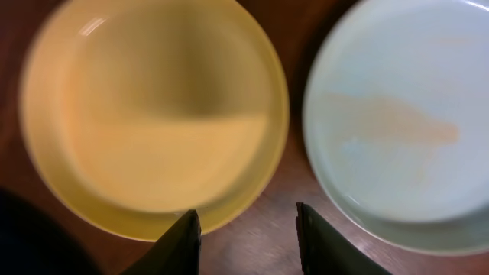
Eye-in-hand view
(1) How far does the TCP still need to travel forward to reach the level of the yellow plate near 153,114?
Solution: Close to 10.6 centimeters.
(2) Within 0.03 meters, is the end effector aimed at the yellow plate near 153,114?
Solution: No.
